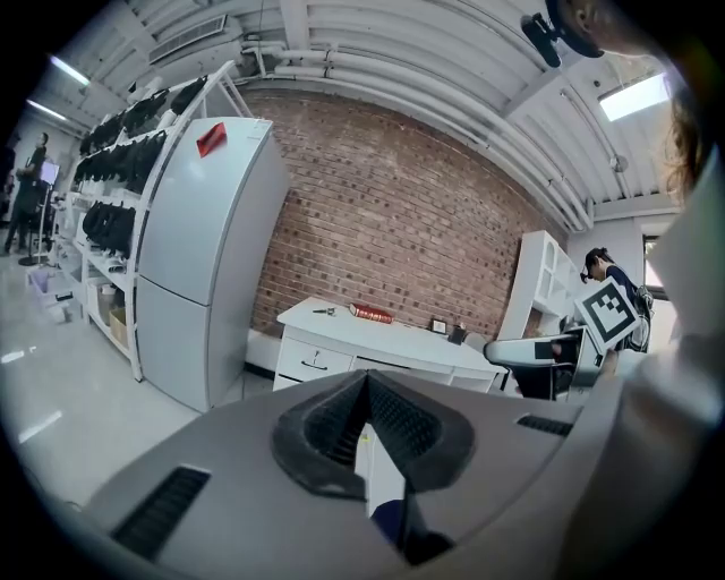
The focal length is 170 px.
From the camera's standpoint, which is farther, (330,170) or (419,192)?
(419,192)

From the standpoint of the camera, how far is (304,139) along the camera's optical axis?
3.469 feet

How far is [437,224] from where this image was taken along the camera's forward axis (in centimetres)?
123.9

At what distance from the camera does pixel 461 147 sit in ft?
3.942

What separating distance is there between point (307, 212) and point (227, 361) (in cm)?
111.4

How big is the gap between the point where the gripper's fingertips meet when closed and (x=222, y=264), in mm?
807

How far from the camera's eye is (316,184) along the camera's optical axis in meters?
1.110

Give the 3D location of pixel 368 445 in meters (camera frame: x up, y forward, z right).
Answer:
(-0.978, 0.829, 0.031)

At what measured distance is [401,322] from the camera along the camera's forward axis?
1.278 metres

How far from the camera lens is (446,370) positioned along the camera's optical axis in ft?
2.322

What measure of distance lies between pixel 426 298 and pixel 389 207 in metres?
0.745

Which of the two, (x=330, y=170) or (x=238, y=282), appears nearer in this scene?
(x=238, y=282)

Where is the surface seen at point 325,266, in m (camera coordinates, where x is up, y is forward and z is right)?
(0.145, 1.175, -0.267)

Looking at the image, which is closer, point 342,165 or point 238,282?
point 238,282

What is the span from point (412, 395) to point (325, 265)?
1157mm

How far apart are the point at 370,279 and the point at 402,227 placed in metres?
0.455

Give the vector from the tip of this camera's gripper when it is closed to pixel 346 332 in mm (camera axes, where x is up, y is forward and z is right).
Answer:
(-138, 596, -83)

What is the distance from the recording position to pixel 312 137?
1.062 meters

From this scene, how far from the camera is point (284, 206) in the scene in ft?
3.610

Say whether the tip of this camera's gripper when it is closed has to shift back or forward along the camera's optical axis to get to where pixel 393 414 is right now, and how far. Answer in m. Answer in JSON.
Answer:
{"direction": "back", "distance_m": 0.033}

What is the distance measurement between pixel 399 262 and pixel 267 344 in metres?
1.168

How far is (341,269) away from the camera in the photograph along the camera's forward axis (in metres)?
1.190

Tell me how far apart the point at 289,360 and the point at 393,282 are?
2.830 ft

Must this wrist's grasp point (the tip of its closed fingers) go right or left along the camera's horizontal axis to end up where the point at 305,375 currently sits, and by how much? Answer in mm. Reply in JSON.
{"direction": "left", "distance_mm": 262}

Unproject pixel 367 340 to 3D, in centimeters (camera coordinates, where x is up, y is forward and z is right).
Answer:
(-22.0, 68.9, 1.6)
